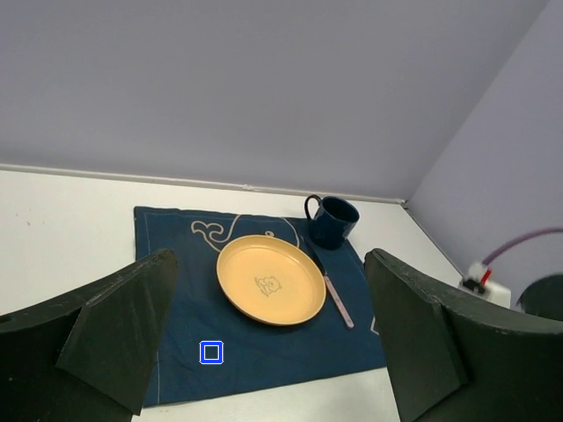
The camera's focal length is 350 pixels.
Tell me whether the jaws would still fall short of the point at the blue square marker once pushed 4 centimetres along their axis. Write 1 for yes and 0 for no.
1
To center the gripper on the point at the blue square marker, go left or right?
Left
